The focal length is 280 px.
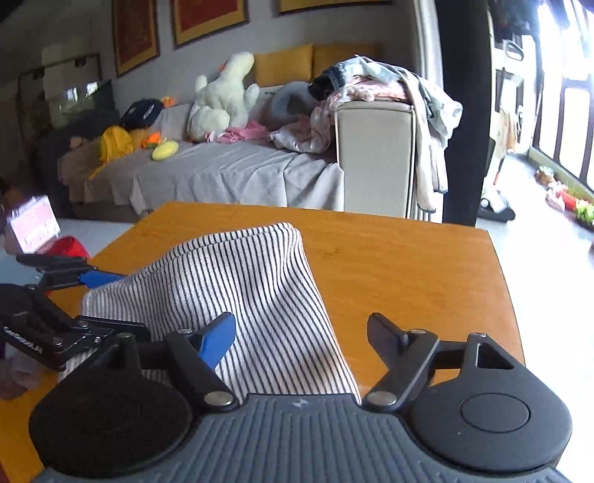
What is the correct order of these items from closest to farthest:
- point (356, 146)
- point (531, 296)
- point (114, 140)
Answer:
point (356, 146) < point (531, 296) < point (114, 140)

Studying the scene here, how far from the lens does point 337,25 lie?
1193mm

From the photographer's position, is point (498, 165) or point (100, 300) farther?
point (498, 165)

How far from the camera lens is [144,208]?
1319 millimetres

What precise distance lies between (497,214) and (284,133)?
1.31 meters

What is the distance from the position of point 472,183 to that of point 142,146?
2135mm

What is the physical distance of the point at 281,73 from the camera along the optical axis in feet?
4.50

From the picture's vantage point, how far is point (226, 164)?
40.97 inches

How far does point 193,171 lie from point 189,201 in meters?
0.14

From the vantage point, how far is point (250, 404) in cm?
5.5

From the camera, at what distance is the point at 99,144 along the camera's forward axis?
59.64 inches

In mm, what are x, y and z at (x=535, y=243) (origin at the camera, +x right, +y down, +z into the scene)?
(1353, -54, 1171)

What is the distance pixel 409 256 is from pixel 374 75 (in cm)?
68.1

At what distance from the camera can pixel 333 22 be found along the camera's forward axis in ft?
3.89

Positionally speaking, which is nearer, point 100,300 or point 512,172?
point 100,300

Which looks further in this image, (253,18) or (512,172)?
(512,172)

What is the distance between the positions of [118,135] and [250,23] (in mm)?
1194

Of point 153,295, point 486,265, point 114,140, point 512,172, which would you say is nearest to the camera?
point 153,295

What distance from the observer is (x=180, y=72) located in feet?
5.51

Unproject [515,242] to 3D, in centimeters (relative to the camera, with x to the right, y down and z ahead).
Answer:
(120.2, -6.2, 120.7)

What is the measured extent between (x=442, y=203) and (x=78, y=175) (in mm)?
2436

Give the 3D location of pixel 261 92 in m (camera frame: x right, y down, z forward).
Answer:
(-0.212, -0.871, 1.317)

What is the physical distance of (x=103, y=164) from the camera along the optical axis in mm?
1534
